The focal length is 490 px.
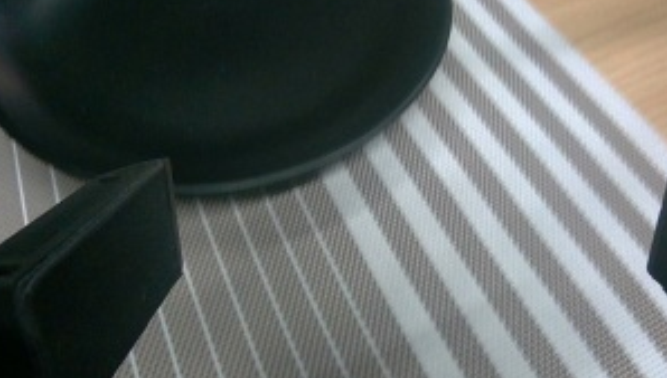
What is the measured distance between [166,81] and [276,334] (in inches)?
4.95

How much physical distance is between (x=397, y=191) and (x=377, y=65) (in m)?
0.060

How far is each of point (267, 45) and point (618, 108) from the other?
17.4 cm

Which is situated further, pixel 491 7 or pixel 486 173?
pixel 491 7

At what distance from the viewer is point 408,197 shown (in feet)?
0.667

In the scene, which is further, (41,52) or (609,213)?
(41,52)

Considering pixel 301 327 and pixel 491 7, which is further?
pixel 491 7

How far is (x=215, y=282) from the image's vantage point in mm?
189

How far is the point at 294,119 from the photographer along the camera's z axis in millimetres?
211

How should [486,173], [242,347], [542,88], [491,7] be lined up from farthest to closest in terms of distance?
1. [491,7]
2. [542,88]
3. [486,173]
4. [242,347]

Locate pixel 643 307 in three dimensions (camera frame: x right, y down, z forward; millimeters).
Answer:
(118, 45, 178)

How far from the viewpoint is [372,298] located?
7.24 inches

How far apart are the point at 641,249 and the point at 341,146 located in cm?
12.8

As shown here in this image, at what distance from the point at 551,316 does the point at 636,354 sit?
3.2cm

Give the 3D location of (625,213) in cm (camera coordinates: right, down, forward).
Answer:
(12.4, 1.1, 19.7)

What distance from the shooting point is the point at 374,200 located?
0.668 ft

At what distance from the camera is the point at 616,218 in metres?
0.196

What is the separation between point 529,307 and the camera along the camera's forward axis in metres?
0.180

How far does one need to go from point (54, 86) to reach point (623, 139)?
256 mm

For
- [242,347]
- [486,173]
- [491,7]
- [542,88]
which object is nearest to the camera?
[242,347]

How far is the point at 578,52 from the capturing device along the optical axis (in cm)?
24.1

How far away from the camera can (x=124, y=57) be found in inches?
9.20

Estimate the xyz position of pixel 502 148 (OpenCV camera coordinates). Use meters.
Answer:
(0.077, -0.018, 0.214)
